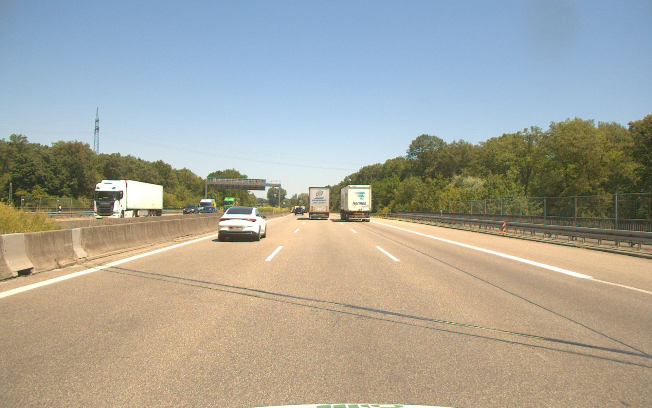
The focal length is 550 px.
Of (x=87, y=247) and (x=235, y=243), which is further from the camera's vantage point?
(x=235, y=243)

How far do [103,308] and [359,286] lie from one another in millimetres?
4829

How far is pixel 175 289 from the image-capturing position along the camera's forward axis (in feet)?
34.9

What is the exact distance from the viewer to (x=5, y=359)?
5.73 metres

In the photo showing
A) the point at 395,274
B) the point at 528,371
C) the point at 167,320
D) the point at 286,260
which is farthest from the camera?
the point at 286,260

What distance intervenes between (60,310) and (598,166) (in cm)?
8289

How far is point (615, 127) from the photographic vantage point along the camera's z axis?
79.0 meters

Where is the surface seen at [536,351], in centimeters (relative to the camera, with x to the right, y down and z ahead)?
(226, 159, 605)

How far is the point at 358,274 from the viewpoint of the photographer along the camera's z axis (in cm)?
1313

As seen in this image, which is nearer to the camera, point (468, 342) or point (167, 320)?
point (468, 342)

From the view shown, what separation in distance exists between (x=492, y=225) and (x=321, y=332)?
95.2 ft

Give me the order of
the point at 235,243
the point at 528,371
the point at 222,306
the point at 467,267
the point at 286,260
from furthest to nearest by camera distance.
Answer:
1. the point at 235,243
2. the point at 286,260
3. the point at 467,267
4. the point at 222,306
5. the point at 528,371

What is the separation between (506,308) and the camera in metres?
8.67

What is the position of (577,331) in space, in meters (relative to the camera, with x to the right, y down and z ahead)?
(3.12, 1.58, 6.96)

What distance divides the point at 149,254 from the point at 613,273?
46.2 ft

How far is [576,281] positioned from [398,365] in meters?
8.16

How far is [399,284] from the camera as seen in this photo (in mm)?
11537

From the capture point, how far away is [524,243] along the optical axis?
25.6 metres

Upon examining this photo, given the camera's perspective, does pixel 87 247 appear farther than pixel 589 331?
Yes

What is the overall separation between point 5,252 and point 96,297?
3.18 meters

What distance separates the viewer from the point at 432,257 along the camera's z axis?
17.8 metres

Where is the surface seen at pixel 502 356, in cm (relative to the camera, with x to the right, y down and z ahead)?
(184, 159, 588)

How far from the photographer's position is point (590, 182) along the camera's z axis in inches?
3107
